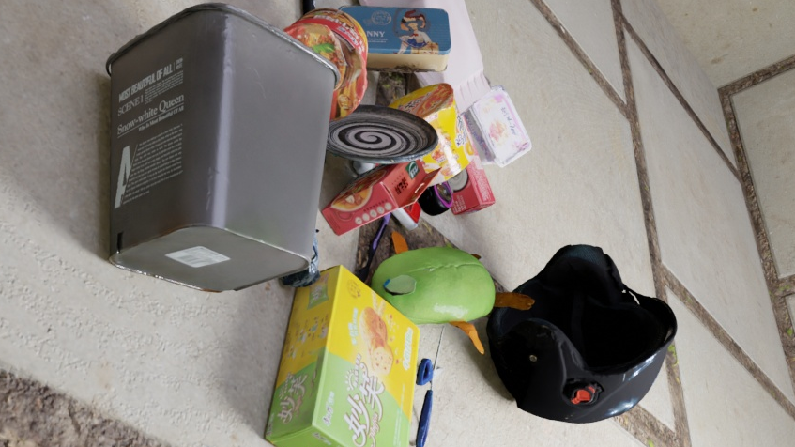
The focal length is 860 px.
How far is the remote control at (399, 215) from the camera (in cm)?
123.4
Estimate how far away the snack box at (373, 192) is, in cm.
112.6
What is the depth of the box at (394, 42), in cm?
128.4
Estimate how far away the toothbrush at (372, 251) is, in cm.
117.1
